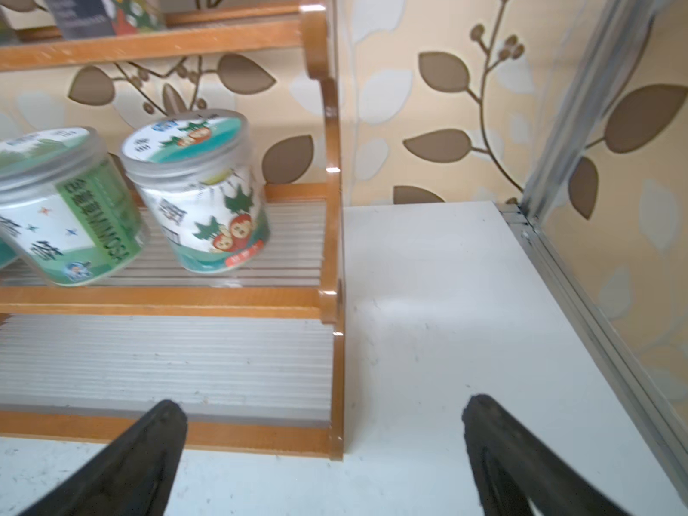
- More than 20 centimetres wide: is that true of the fruit-lidded seed container at pixel (187, 158)?
- No.
- Please report the distance between the lens and the fruit-lidded seed container at pixel (187, 158). Tell me briefly.
- Depth: 16.8 centimetres.
